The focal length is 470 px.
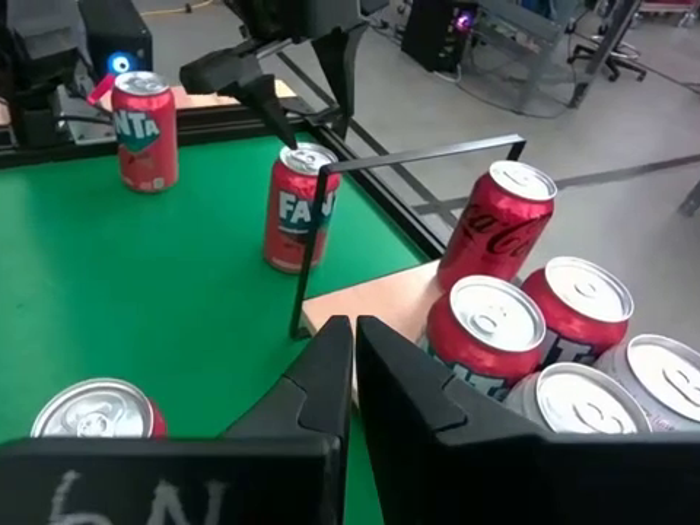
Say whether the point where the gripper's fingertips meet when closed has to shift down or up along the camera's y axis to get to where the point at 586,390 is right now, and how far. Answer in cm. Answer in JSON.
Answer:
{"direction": "down", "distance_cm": 4.5}

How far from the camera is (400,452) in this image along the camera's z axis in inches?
2.85

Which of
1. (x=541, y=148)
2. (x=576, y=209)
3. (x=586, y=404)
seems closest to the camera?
(x=586, y=404)

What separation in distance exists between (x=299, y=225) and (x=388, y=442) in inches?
15.14

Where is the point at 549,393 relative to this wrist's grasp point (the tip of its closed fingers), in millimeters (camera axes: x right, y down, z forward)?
(93, 45, 127)

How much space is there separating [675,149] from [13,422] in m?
3.809

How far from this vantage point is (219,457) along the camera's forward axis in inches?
1.37

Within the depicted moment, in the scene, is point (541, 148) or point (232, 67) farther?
point (541, 148)

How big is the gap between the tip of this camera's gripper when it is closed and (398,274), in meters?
0.349

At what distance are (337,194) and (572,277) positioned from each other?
361 mm

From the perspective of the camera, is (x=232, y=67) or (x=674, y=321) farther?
(x=674, y=321)

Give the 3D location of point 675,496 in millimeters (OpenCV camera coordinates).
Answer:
(25, 18, 39)

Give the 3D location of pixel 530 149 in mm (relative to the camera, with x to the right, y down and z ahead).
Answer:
(1031, -651, 2797)

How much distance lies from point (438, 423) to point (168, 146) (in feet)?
1.708

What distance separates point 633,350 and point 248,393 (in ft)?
0.882

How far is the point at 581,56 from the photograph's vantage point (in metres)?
3.495

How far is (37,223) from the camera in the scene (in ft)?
1.530

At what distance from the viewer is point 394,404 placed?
0.242ft

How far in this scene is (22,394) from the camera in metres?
0.337

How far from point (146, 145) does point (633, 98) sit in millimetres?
4286

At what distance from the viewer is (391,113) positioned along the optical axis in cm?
281.4

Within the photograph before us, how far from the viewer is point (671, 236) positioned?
2375 millimetres

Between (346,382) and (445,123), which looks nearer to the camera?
(346,382)

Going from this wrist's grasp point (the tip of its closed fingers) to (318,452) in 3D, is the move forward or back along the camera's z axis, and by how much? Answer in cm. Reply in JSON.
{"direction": "back", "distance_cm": 7.4}

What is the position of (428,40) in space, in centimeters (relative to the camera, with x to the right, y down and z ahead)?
(54.7, -157.1, 337.8)

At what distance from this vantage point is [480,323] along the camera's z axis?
260 mm

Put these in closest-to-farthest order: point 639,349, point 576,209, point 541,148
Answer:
point 639,349 < point 576,209 < point 541,148
